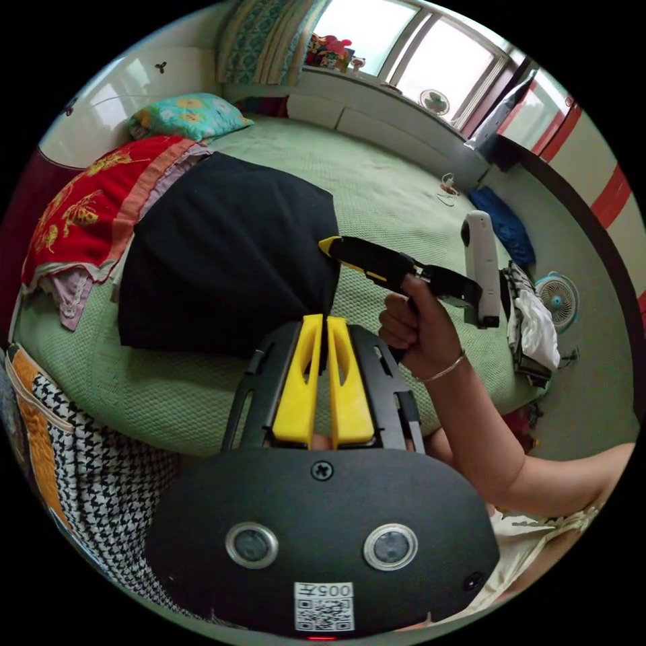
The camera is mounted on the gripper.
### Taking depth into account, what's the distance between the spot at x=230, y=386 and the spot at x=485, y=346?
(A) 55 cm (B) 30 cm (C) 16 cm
A

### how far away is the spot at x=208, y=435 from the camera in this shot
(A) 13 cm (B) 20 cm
B

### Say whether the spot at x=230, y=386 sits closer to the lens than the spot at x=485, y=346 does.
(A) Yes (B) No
A

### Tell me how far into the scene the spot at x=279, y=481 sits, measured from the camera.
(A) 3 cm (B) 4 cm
B

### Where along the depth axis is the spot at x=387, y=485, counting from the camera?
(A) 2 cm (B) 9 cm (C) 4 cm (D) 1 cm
C

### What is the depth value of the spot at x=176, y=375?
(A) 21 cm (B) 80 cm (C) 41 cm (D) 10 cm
A

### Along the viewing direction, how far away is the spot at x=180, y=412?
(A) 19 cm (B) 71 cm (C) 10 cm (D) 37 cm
A

